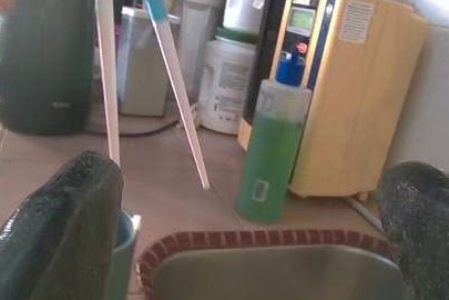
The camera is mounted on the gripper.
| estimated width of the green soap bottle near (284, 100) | 5.7 centimetres |
